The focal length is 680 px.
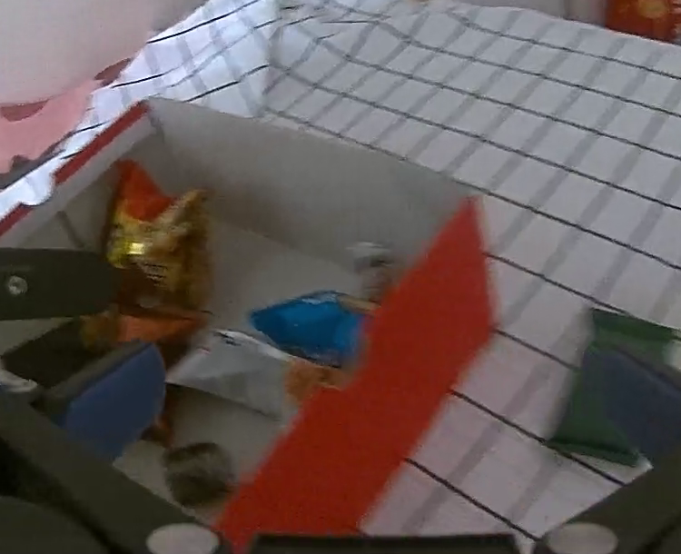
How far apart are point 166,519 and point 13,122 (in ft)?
2.43

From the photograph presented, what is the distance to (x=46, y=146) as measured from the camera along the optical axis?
0.67 m

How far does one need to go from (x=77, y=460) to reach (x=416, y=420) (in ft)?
0.92

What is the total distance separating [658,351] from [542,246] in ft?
0.37

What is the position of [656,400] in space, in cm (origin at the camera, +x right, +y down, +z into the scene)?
(4.9, 2.1, 9.8)

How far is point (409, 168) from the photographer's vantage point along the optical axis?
1.109 ft

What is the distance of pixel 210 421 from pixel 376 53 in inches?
15.48

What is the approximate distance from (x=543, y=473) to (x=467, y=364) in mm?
77

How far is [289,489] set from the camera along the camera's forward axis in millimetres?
264

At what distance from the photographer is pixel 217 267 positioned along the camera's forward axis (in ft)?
1.57

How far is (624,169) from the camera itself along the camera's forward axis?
1.441 feet

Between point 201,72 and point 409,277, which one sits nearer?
point 409,277

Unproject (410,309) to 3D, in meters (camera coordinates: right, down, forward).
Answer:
(0.031, 0.014, 0.298)

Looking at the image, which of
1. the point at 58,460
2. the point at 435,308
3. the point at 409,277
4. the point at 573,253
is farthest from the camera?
the point at 573,253

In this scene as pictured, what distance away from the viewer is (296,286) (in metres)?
0.45

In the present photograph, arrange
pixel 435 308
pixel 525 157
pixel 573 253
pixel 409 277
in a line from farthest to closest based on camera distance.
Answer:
pixel 525 157, pixel 573 253, pixel 435 308, pixel 409 277

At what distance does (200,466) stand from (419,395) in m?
0.12

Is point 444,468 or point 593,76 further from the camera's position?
point 593,76

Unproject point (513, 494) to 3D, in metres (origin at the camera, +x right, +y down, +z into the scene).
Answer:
(0.084, 0.110, 0.318)

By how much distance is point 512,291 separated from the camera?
15.78 inches

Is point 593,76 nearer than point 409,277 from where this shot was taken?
No

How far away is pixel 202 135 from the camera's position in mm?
451

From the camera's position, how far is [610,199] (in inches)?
16.74
